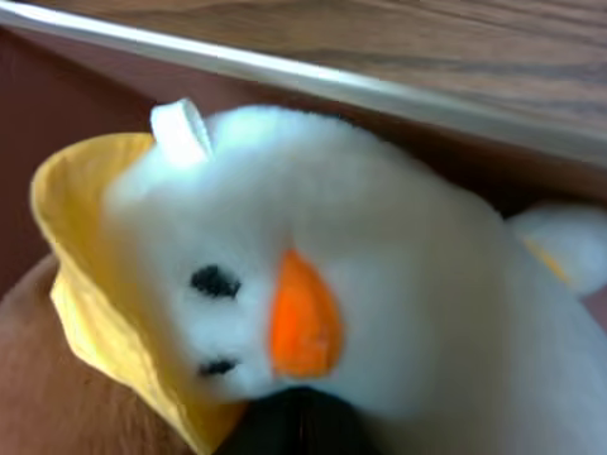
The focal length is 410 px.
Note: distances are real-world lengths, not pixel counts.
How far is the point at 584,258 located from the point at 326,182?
0.205 ft

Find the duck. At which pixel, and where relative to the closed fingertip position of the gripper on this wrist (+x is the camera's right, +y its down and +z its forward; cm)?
[401, 253], offset (2.0, -3.0, -1.9)

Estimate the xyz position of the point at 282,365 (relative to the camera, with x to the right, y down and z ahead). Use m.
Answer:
(-0.004, 0.023, 0.069)

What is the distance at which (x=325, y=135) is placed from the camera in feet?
0.27

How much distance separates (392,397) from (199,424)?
0.104ft

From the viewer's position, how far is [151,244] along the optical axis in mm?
73

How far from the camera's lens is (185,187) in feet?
0.25

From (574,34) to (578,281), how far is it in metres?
0.08

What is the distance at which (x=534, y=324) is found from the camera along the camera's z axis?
0.245 feet

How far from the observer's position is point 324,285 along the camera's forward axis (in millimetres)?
72

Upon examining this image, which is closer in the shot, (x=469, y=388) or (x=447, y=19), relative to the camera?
(x=469, y=388)

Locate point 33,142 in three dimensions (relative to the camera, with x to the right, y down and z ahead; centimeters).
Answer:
(-7.3, -2.3, 10.8)

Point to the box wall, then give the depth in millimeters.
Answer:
(272,70), 79 millimeters

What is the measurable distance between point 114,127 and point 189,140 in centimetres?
6.6

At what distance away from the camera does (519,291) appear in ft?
0.25

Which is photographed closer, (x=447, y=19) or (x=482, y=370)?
(x=482, y=370)

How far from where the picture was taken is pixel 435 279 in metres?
0.07

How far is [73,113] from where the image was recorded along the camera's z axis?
115mm
